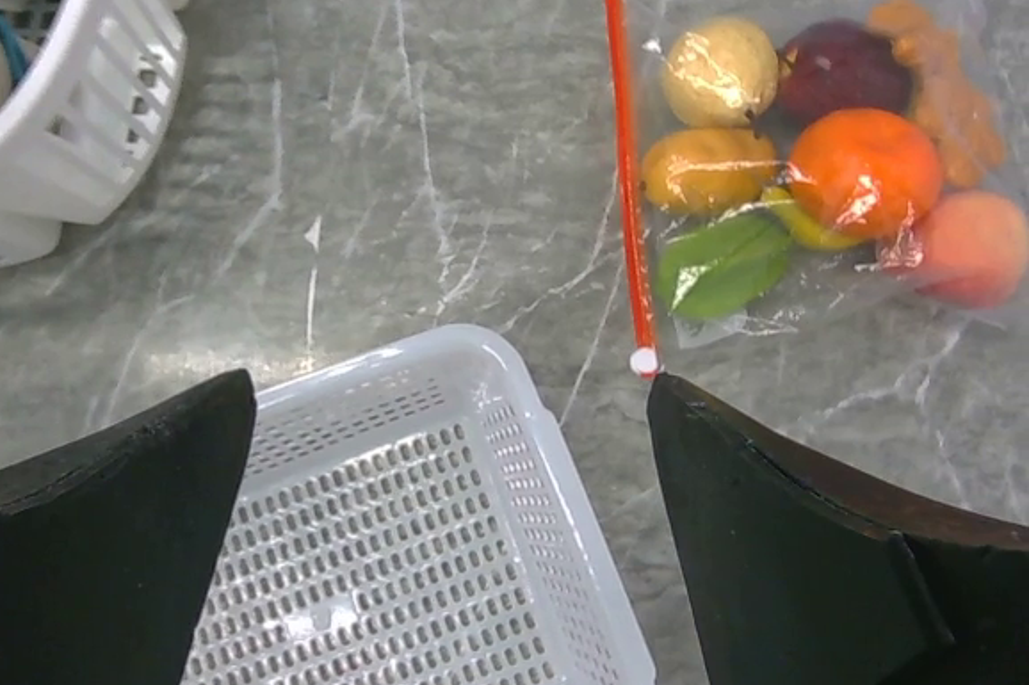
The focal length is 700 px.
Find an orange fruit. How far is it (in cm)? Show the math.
Position in the image: (864, 168)
Edges: (799, 139), (933, 206)
Apparent size = sqrt((933 - 799)^2 + (206 - 139)^2) = 150 px
Real size ≈ 8.4 cm
Depth = focal length * real size / apparent size = 700 * 8.4 / 150 = 39.2 cm
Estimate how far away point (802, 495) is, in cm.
8.4
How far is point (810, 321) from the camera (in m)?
0.475
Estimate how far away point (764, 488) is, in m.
0.091
